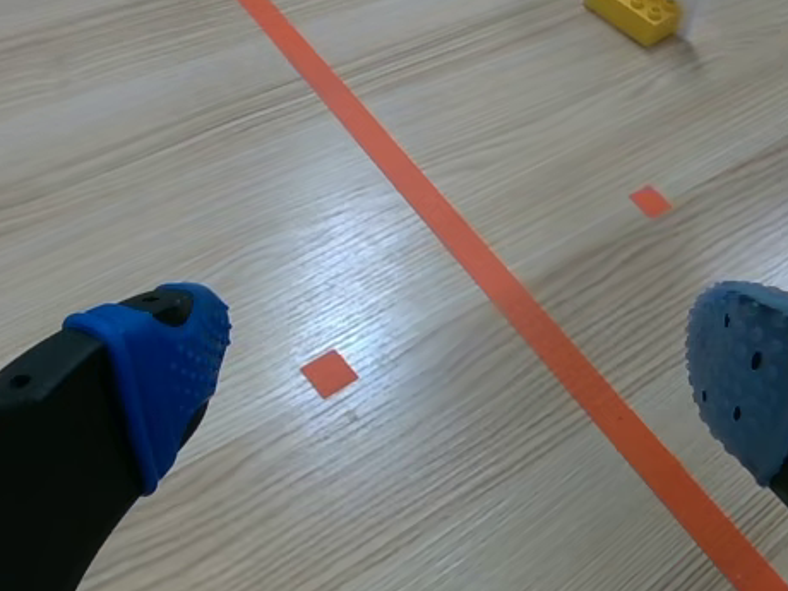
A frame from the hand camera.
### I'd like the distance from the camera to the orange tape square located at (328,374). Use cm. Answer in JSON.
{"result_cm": 31.8}

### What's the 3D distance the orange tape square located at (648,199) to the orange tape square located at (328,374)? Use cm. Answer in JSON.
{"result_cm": 21.8}

